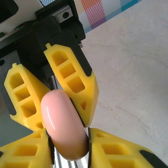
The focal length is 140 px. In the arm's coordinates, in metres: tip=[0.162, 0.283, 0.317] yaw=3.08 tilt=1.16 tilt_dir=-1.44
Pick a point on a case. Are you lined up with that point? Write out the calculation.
Case: pixel (64, 122)
Where the gripper would land if lowered vertically: (70, 136)
Gap right in the image ≈ 0.006 m, after correcting for the viewing angle (in raw pixels, the point is left of the landing spot)
Gap up in the image ≈ 0.000 m
Image right, in the arm's axes = (cos(yaw), sin(yaw)) = (cos(3.08), sin(3.08)) = (-0.998, 0.062)
Image up, in the arm's axes = (-sin(yaw), cos(yaw)) = (-0.062, -0.998)
Move = gap right * image right + gap up * image up = 0.006 * (-0.998, 0.062) + 0.000 * (-0.062, -0.998) = (-0.006, 0.000) m
Target = tip + move = (0.162, 0.283) + (-0.006, 0.000) = (0.156, 0.283) m
Distance to move = sqrt((-0.006)^2 + 0.000^2) = 0.006 m
Lined up (within 0.02 m)? 0.006 < 0.02, so yes
